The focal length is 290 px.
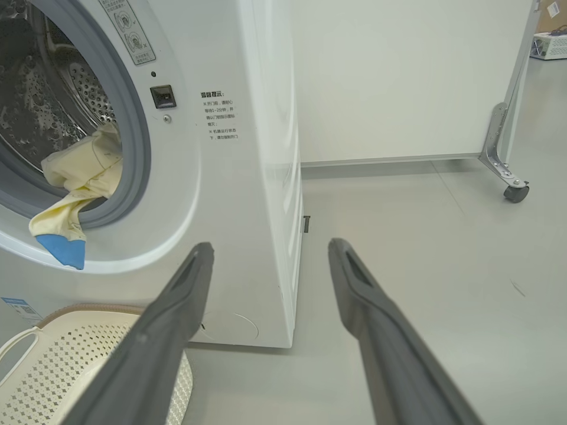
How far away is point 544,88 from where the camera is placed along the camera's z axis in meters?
1.430

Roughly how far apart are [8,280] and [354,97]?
88.3 centimetres

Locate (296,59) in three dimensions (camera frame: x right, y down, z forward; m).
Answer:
(0.036, -0.399, 0.755)

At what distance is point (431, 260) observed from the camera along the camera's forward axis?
0.696 metres

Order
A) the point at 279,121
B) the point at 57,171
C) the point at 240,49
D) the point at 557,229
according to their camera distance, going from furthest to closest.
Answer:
the point at 557,229, the point at 57,171, the point at 279,121, the point at 240,49

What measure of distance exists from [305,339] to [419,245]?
0.377 metres

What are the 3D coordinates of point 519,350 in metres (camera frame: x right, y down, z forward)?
(0.418, 0.245, 0.513)

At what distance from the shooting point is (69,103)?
601 millimetres

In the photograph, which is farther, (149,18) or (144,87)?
(144,87)

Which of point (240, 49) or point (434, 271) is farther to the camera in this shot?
point (434, 271)

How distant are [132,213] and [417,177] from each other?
87.1 cm

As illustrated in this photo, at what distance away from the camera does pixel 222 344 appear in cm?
57.5

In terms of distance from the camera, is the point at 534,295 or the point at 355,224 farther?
the point at 355,224

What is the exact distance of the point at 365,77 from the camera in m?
0.773

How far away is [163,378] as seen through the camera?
6.4 cm

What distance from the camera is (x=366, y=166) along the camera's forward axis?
3.454 feet

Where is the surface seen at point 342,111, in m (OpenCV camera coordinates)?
(0.167, -0.288, 0.828)

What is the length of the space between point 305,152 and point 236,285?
578mm

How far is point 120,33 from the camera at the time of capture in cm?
25.9

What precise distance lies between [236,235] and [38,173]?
0.376m

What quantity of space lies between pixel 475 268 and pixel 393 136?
42.3cm

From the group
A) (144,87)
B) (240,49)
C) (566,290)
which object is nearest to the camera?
(240,49)

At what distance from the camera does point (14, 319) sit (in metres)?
0.648
